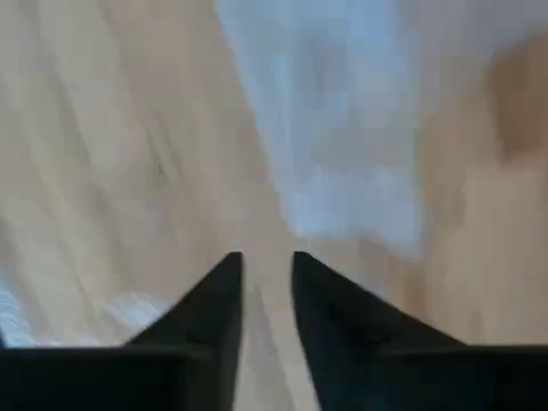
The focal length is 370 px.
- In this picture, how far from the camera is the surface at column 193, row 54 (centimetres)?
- 21.7 centimetres
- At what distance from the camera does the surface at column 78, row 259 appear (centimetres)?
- 25.7 centimetres
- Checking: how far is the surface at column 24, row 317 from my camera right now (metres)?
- 0.273 metres
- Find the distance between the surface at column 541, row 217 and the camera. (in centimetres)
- 23.2 centimetres
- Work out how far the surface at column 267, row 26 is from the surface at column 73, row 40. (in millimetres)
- 121 millimetres
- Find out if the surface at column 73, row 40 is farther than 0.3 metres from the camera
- no
